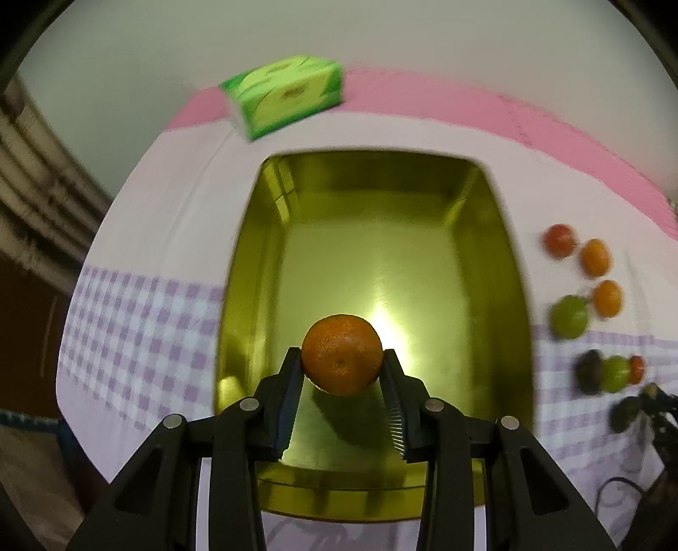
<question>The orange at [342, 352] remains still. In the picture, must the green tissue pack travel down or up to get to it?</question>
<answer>Down.</answer>
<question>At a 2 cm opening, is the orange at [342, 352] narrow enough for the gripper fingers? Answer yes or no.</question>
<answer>No.</answer>
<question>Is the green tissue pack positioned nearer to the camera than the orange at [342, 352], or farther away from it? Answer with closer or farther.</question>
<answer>Farther.</answer>
